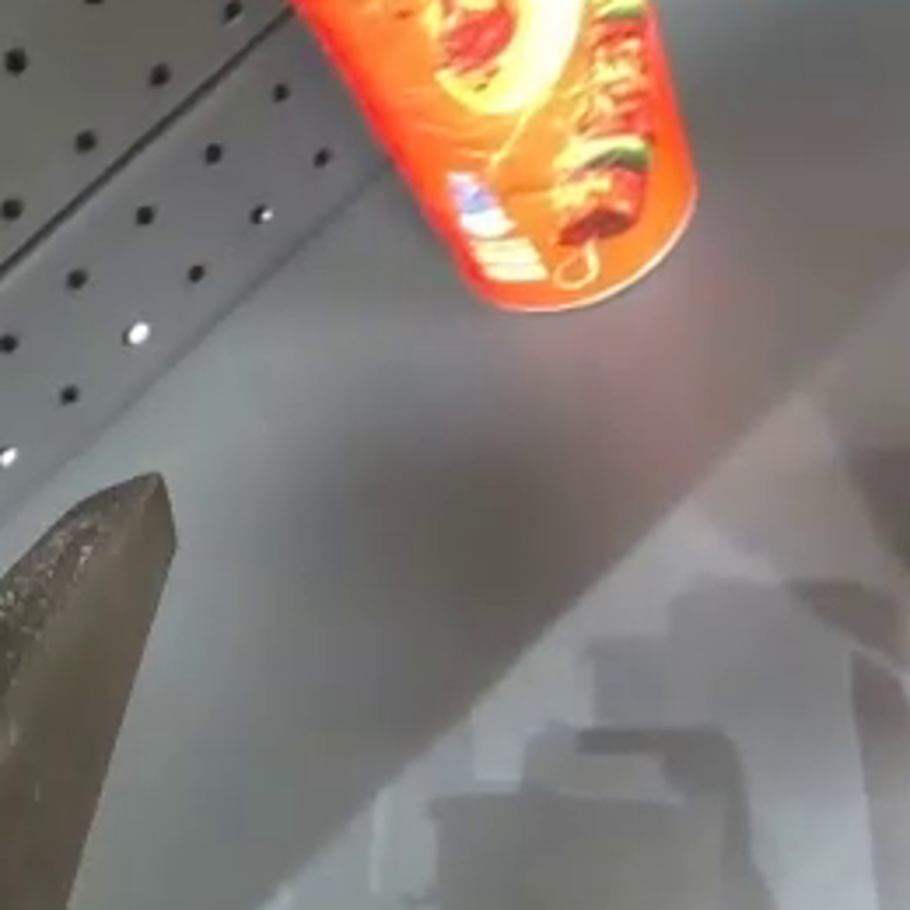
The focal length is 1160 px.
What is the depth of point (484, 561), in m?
0.247
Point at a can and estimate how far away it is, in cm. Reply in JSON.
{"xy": [498, 50], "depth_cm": 22.8}
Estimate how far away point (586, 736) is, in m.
0.220
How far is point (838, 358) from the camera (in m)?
0.258
